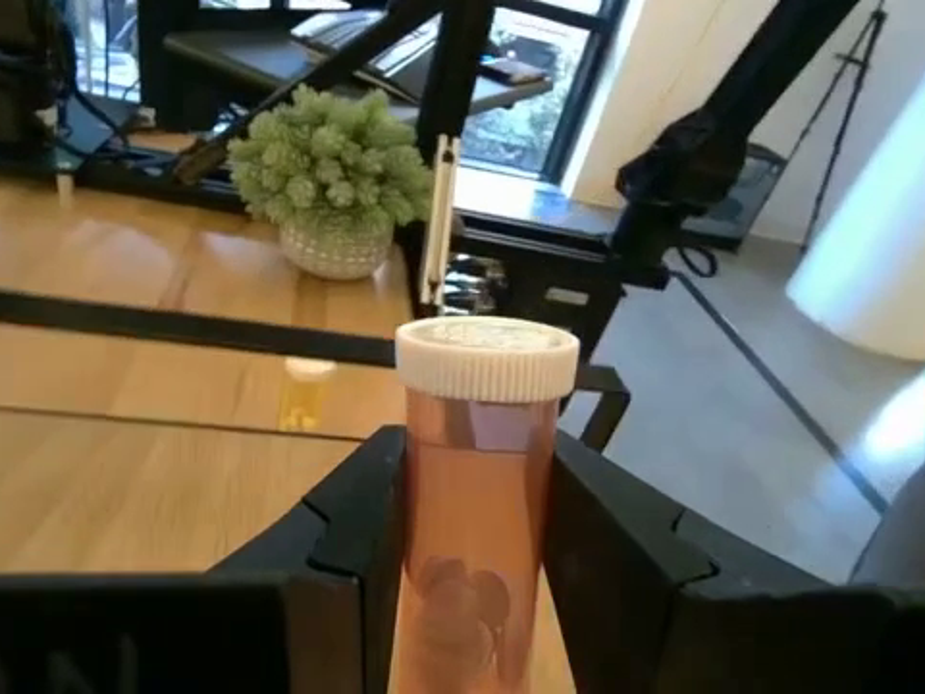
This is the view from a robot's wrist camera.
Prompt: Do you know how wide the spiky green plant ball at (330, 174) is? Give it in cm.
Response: 10.6 cm

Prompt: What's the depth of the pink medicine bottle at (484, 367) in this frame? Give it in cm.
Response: 9.2 cm

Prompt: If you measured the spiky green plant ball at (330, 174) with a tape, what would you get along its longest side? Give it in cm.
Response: 15.5 cm

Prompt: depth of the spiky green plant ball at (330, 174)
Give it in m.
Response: 0.466 m

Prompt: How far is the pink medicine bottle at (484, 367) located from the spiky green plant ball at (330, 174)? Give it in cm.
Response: 40.5 cm

